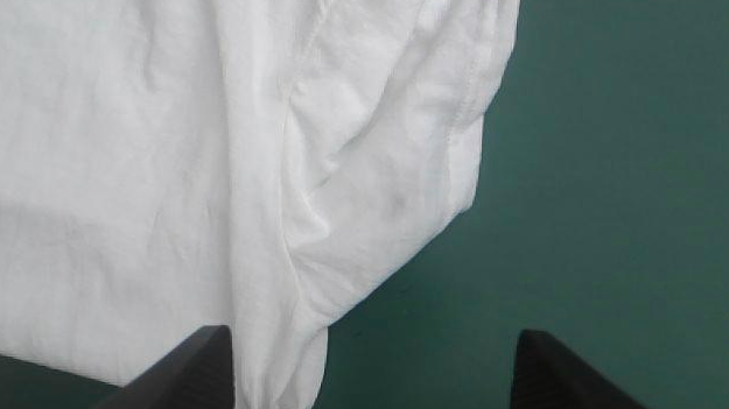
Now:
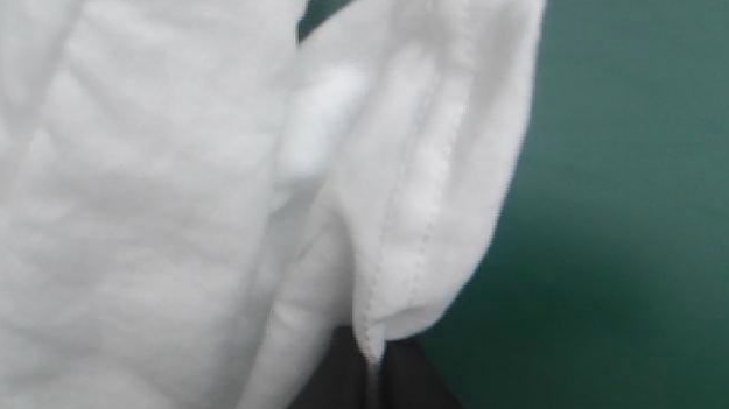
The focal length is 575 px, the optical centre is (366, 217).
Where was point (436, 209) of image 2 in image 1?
[477, 39]
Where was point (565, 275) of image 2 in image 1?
[522, 84]
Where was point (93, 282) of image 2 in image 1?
[349, 38]
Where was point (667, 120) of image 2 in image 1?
[562, 27]
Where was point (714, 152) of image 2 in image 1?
[579, 42]
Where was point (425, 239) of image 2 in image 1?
[472, 48]
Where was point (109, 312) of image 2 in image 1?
[350, 52]
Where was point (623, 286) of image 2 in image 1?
[544, 92]
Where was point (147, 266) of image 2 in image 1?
[369, 37]
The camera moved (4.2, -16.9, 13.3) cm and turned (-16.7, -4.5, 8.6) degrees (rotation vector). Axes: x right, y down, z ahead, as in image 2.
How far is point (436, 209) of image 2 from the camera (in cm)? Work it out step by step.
Same point in image 1: (477, 39)
Lens distortion: small
Without the rotation = (477, 39) rotated by (16.7, 4.5, -8.6) degrees = (499, -197)
Shift in y = -197 - 209 = -406 px
Pixels from centre = -197 - 217 = -414 px
Depth = (focal length · move down - pixels from centre · move ahead) / shift = (575 · (-16.9) - (-414) · 13.3) / (-406) = (-9717.5 - (-5506.2)) / (-406) = -4211.3 / (-406) = 10.4 cm
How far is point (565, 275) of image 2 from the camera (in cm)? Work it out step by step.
Same point in image 1: (522, 84)
Lens distortion: small
Without the rotation = (522, 84) rotated by (16.7, 4.5, -8.6) degrees = (557, -148)
Shift in y = -148 - 275 = -423 px
Pixels from centre = -148 - 217 = -365 px
Depth = (focal length · move down - pixels from centre · move ahead) / shift = (575 · (-16.9) - (-365) · 13.3) / (-423) = (-9717.5 - (-4854.5)) / (-423) = -4863 / (-423) = 11.5 cm
